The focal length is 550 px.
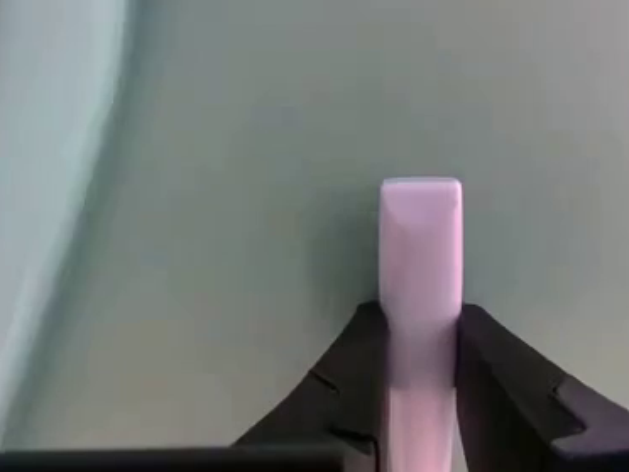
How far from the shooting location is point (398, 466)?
4.24 inches

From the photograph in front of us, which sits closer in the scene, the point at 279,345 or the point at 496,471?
the point at 496,471

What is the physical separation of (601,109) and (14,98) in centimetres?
10.6

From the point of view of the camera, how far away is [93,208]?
0.367 ft

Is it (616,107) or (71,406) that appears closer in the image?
(616,107)

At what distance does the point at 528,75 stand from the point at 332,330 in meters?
0.064

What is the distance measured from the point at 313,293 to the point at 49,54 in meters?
0.063

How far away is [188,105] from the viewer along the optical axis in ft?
0.349

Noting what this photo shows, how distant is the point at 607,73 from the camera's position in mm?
97

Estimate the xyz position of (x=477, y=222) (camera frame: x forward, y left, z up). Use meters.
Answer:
(0.106, -0.032, 0.003)

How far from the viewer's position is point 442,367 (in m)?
0.099

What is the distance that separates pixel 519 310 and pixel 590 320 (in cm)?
1.5

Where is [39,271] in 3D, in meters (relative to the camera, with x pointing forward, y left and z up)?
(0.111, 0.052, -0.007)

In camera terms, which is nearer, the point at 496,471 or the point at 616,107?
the point at 496,471

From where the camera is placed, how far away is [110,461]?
36 mm

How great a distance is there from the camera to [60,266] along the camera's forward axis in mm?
113

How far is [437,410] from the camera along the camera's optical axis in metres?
0.101

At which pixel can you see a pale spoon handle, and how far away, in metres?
(420, 307), 0.096 metres
